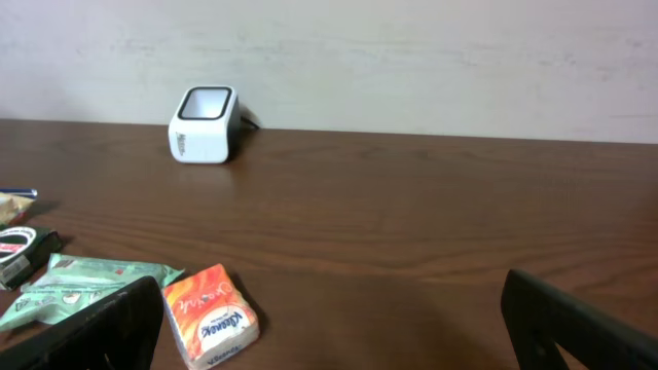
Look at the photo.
Give the vector from the gripper fingertips to the orange packet in centimeters, in the camera frame with x right, y up, z forward.

(-8.0, -6.3, 14.3)

How far is the mint-green pouch from the fingertips along the camera's axes (x right, y up, z forward)? Express x, y, z in centimeters as the signed offset from the fingertips to it.

(-20.4, -4.5, 18.0)

